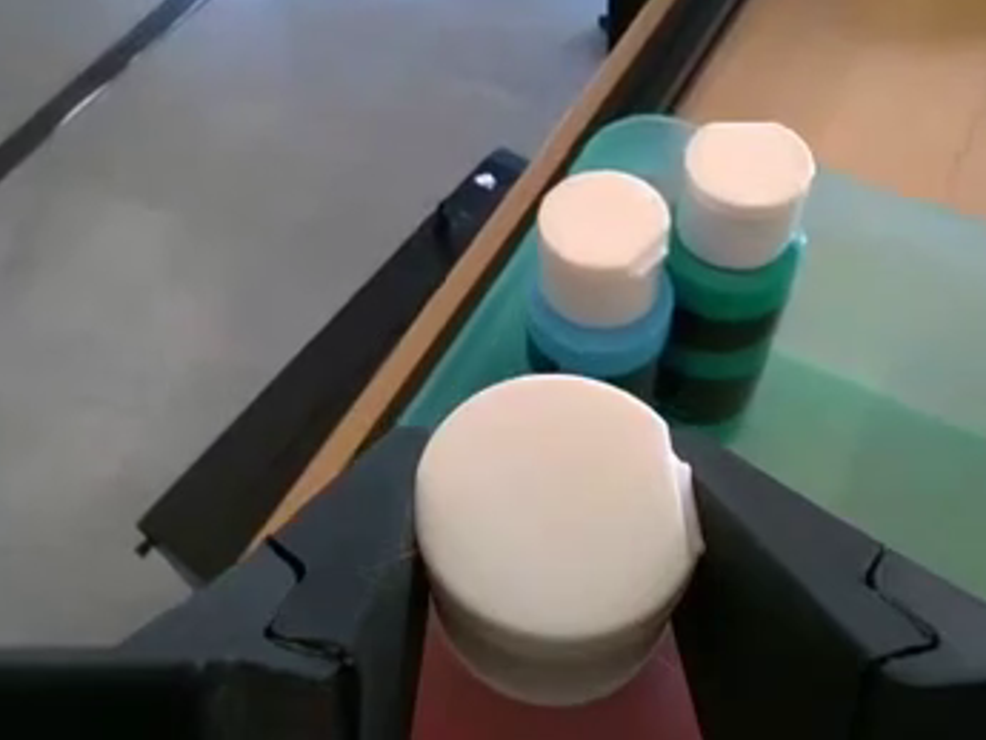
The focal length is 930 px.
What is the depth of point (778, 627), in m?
0.073
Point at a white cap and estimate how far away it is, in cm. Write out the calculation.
Pixel: (555, 527)
Edges: (534, 379), (584, 700)
Apparent size = sqrt((584 - 534)**2 + (700 - 379)**2) = 325 px
True size ~ 3.0 cm
Distance = focal length * true size / apparent size = 930 * 3.0 / 325 = 8.6 cm
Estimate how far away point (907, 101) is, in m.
0.346
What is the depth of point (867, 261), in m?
0.303
